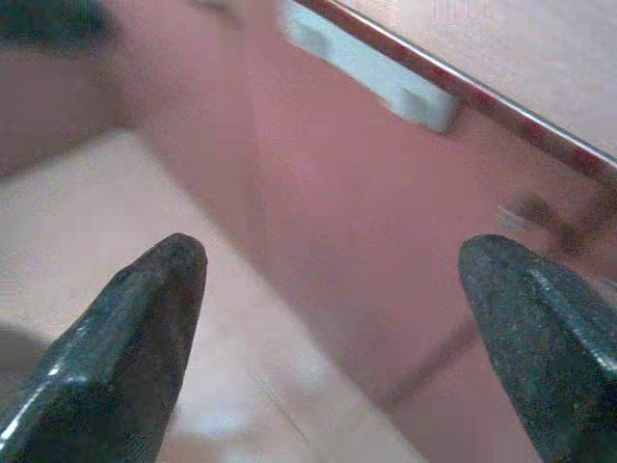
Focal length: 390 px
As for the point at [250, 313] and the point at [582, 64], the farther away is the point at [250, 313].
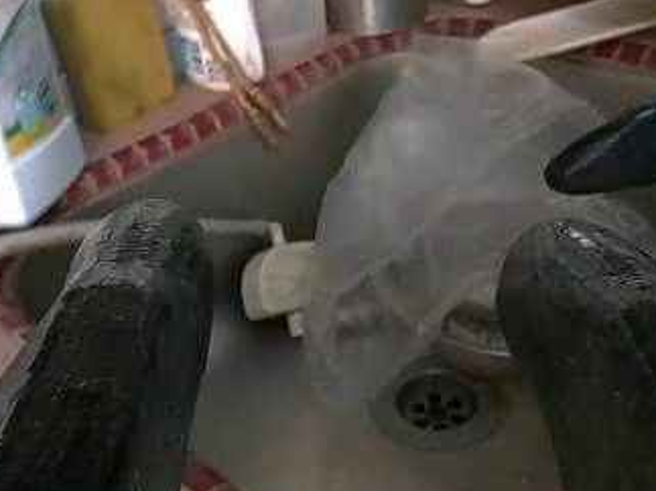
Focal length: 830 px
As for the point at [110, 120] and the point at [149, 236], the farther away is the point at [110, 120].
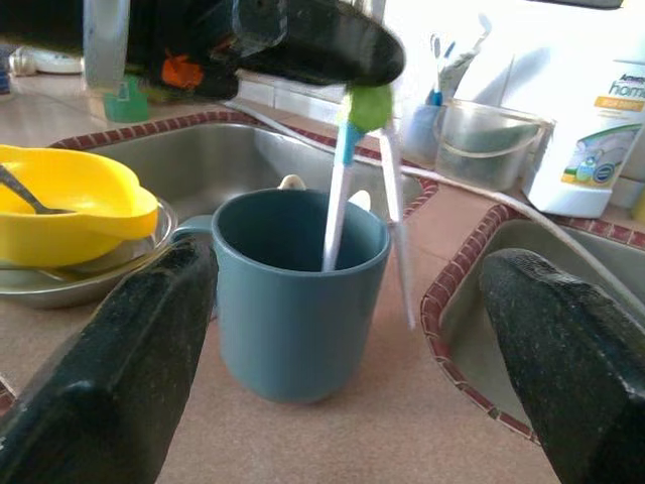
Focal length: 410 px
As for the point at [30, 282] and the point at [311, 110], the farther away is the point at [311, 110].
